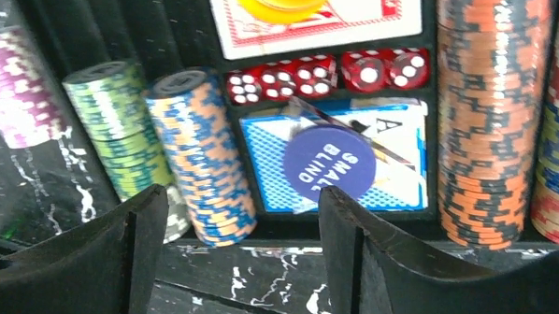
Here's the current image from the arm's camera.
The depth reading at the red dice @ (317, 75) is 7.6 in.
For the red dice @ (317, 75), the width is 0.8 in.
